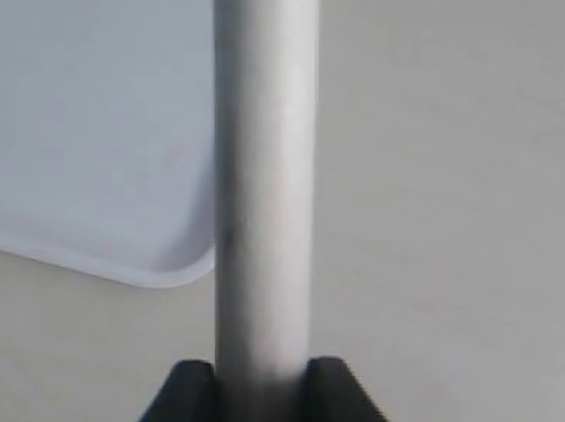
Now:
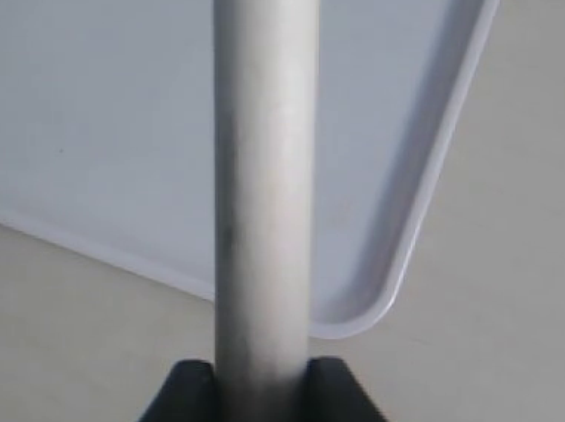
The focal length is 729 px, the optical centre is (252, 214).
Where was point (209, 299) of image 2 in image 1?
[32, 259]
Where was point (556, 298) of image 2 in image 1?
[391, 229]
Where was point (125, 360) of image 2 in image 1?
out of view
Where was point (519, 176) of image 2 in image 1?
[349, 110]
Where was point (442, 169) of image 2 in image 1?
hidden
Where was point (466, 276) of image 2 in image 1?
hidden
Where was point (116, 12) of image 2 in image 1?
out of view
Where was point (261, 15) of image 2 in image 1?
moved
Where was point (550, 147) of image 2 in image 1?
[377, 79]
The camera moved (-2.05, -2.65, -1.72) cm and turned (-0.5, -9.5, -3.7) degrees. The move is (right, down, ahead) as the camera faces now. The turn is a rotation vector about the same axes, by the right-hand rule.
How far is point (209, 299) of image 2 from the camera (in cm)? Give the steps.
Match in image 1: (32, 259)
Lens distortion: small
Without the rotation = (32, 259) rotated by (0.5, 9.5, 3.7) degrees = (157, 241)
Disparity in y = 241 − 299 = -58 px
Pixels from centre = 241 − 214 = 27 px
Depth = (focal length × move down − pixels from centre × move ahead) ÷ disparity = (729 × (-2.65) − 27 × (-1.72)) ÷ (-58) = (-1931.85 − (-46.44)) ÷ (-58) = -1885.41 ÷ (-58) = 32.5 cm
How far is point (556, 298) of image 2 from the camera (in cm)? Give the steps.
Match in image 1: (391, 229)
Lens distortion: small
Without the rotation = (391, 229) rotated by (0.5, 9.5, 3.7) degrees = (520, 237)
Disparity in y = 237 − 298 = -61 px
Pixels from centre = 237 − 214 = 23 px
Depth = (focal length × move down − pixels from centre × move ahead) ÷ disparity = (729 × (-2.65) − 23 × (-1.72)) ÷ (-61) = (-1931.85 − (-39.56)) ÷ (-61) = -1892.29 ÷ (-61) = 31.0 cm
